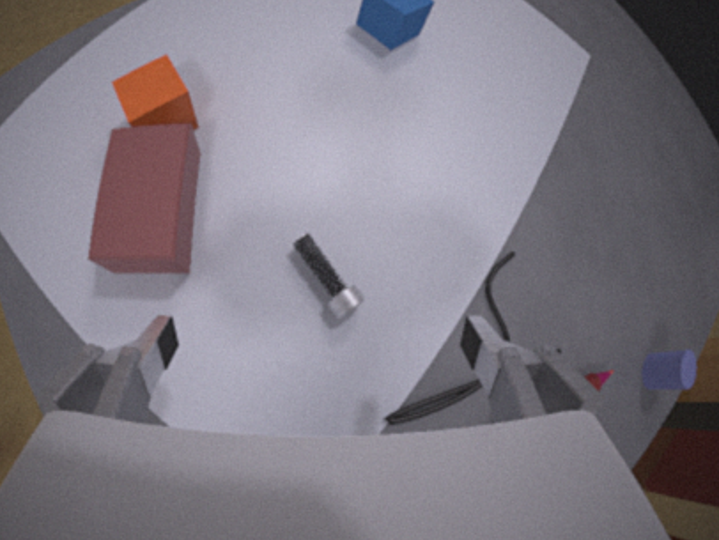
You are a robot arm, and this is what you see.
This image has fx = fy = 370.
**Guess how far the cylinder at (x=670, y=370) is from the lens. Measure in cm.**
22 cm

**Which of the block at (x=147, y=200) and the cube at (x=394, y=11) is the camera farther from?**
the cube

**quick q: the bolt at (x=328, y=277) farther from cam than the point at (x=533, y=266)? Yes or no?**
no

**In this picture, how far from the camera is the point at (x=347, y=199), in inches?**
9 in

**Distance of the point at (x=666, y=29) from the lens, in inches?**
15 in

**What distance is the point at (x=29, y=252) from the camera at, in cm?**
17 cm

